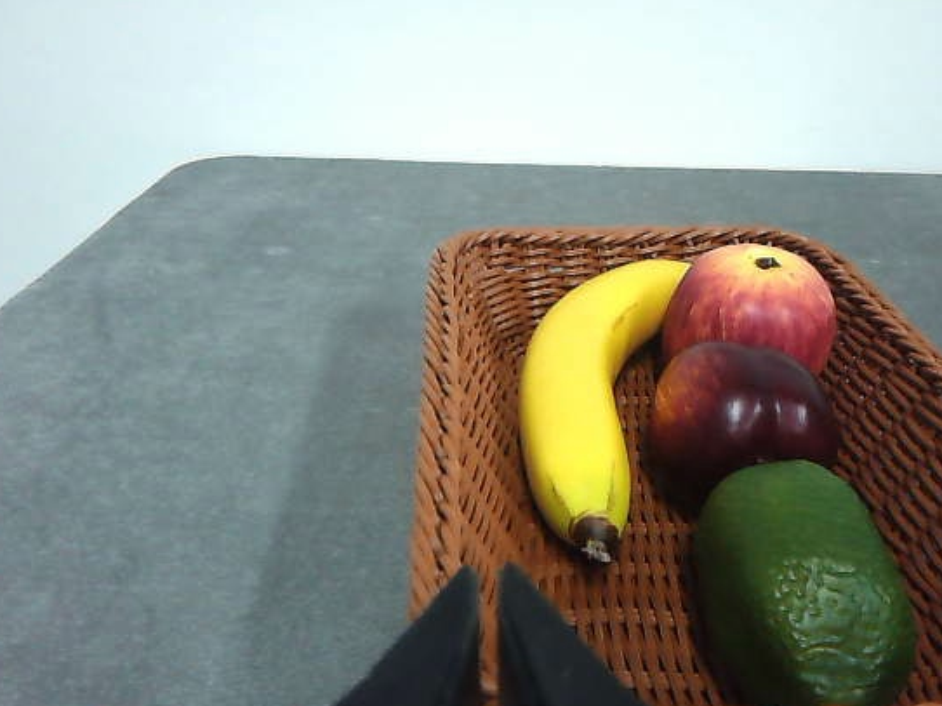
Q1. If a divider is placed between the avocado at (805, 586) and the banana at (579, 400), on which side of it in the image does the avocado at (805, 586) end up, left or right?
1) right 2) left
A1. 1)

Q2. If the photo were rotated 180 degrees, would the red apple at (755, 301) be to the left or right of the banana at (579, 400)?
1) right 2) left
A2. 2)

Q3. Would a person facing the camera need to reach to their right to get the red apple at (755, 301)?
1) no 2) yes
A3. 1)

